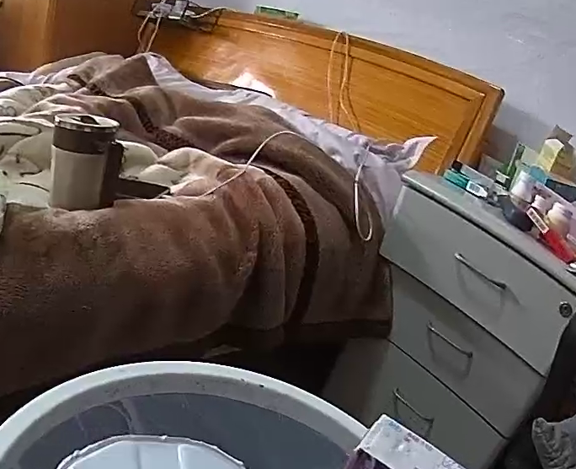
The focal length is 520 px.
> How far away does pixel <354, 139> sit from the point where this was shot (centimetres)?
110.2 cm
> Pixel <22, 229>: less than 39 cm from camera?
no
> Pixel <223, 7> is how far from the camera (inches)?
74.9 in
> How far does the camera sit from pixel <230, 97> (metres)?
1.381 m
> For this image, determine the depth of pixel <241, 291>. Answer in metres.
0.724 m
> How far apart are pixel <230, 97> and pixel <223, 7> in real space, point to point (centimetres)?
74.4 cm
